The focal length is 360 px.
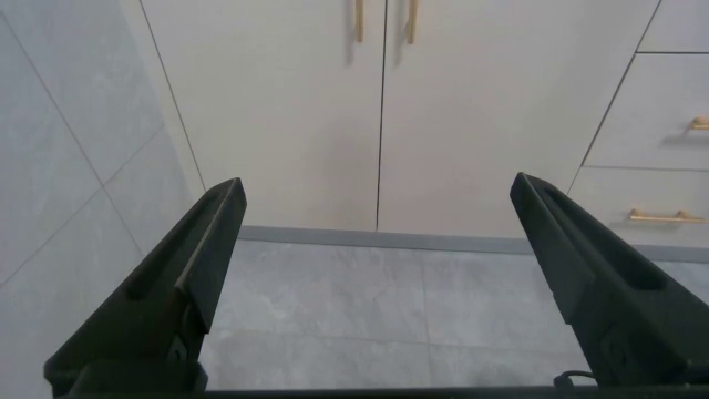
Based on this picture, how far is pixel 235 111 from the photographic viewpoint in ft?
2.307

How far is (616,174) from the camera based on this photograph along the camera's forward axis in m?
0.736

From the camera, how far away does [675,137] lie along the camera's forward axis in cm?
67.6

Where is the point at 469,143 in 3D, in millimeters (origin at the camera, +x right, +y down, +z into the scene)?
(234, -120, 713)

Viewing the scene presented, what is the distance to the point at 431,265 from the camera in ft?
3.145

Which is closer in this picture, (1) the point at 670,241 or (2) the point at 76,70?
(2) the point at 76,70

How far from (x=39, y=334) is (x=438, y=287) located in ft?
2.520

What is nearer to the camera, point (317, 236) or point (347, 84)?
point (347, 84)

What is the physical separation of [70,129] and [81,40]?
0.131m

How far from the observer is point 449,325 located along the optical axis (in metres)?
0.834

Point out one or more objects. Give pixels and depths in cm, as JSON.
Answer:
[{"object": "grey tiled floor", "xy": [366, 310], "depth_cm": 86.8}]

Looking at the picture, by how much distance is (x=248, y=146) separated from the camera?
0.757 metres

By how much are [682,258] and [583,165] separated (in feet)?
1.660

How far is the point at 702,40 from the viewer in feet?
1.852

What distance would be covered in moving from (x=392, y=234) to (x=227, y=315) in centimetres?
45.6

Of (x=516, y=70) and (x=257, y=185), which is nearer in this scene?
(x=516, y=70)

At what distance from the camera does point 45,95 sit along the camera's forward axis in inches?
18.42

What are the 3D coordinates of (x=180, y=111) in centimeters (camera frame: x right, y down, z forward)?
(-33.7, -18.3, 71.2)
